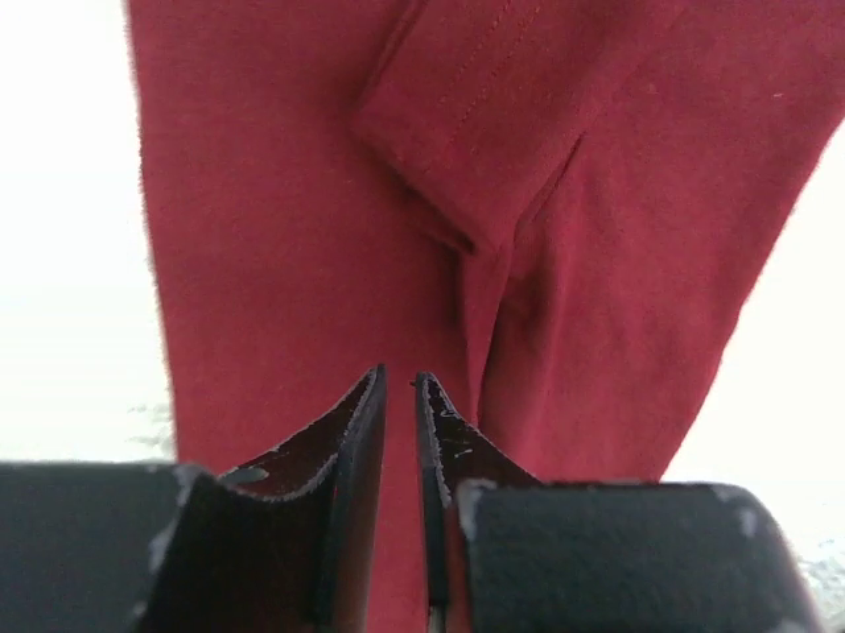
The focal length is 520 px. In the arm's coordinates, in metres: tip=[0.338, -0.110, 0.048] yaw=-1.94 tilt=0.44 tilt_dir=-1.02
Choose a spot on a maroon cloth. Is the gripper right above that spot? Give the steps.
Maroon cloth: at (503, 191)
Going straight down, the gripper lands at: (385, 343)
Error right in the image ≈ 0.034 m
Error up in the image ≈ 0.048 m
Image right, in the arm's axes = (cos(yaw), sin(yaw)) = (cos(-1.94), sin(-1.94)) = (-0.361, -0.933)
Image up, in the arm's axes = (-sin(yaw), cos(yaw)) = (0.933, -0.361)
Move = error right × image right + error up × image up = 0.034 × (-0.361, -0.933) + 0.048 × (0.933, -0.361) = (0.033, -0.049) m
New position = tip + move = (0.338, -0.110) + (0.033, -0.049) = (0.371, -0.159) m
Length of the move = √(0.033² + (-0.049)²) = 0.059 m
Lined up (within 0.02 m)? 0.059 ≥ 0.02, so no
